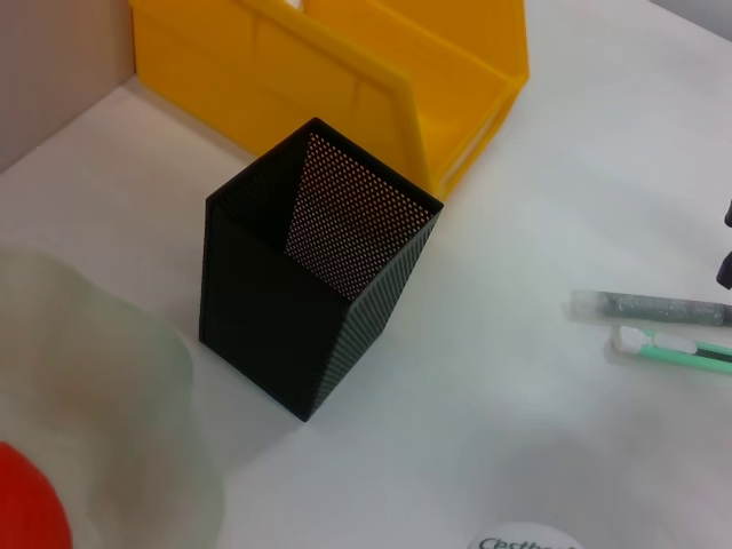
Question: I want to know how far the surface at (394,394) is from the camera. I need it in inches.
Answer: 14.3

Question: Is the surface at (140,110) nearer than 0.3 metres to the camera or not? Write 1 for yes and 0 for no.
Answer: 0

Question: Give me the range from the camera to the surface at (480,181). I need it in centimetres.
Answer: 47.1

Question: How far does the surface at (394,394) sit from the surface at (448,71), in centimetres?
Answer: 21.9

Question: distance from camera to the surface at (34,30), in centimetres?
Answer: 35.5

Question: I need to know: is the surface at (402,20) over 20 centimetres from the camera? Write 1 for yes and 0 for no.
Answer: 1

